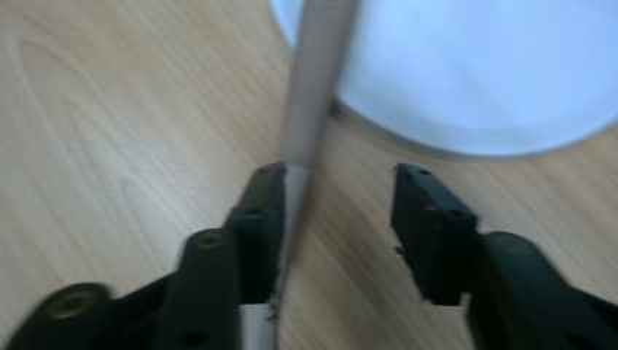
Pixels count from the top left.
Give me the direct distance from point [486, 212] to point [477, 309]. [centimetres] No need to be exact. About 9 cm
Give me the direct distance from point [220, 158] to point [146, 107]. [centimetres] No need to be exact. About 4 cm
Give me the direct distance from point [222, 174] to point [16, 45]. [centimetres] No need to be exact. About 12 cm
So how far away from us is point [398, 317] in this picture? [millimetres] About 141 mm
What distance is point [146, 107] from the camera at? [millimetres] About 153 mm
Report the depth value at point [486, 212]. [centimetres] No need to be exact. About 15 cm
